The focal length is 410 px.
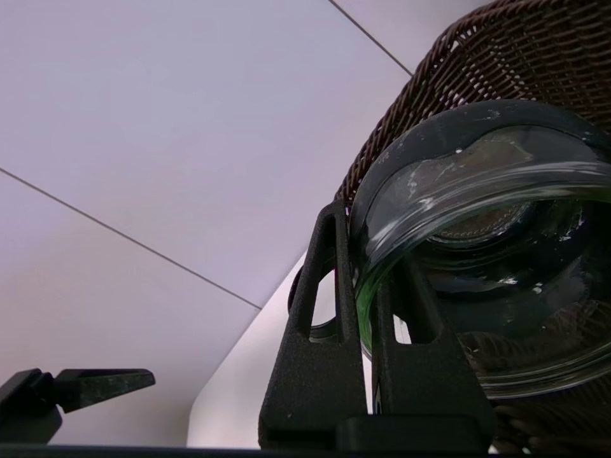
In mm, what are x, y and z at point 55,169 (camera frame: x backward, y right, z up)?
(-521, -312, 74)

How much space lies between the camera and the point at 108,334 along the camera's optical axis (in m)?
0.606

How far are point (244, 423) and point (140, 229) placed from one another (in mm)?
286

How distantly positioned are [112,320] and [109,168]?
222 mm

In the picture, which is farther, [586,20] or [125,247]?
[125,247]

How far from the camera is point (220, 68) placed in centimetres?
51.8

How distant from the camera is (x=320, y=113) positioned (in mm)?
562

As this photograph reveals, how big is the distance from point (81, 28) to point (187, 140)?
6.53 inches

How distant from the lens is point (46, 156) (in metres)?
0.514

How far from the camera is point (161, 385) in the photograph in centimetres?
65.0

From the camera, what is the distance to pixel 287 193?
0.589m

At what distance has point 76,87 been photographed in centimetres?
49.5

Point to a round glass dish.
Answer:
[534, 254]

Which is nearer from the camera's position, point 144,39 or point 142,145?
point 144,39

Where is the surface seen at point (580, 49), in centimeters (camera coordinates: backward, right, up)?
(-23.4, 16.0, 10.5)

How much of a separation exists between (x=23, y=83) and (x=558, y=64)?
540 millimetres

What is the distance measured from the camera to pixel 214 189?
0.568 m

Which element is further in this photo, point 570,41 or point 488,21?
point 488,21
